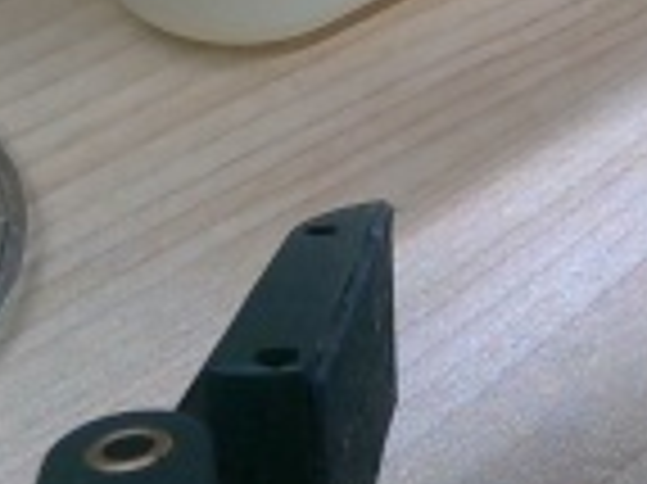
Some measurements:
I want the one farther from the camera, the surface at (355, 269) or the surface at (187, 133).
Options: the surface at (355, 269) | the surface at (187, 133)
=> the surface at (187, 133)
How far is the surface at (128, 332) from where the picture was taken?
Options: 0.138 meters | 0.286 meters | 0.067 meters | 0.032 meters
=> 0.138 meters
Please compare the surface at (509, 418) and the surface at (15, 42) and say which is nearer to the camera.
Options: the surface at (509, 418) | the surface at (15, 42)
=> the surface at (509, 418)
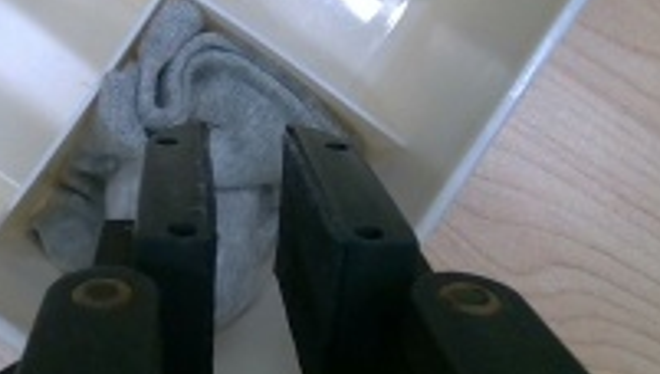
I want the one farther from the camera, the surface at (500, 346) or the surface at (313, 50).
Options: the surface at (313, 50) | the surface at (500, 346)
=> the surface at (313, 50)
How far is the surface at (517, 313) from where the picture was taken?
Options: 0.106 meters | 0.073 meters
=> 0.073 meters
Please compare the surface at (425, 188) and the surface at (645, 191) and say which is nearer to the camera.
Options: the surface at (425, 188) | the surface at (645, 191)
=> the surface at (425, 188)
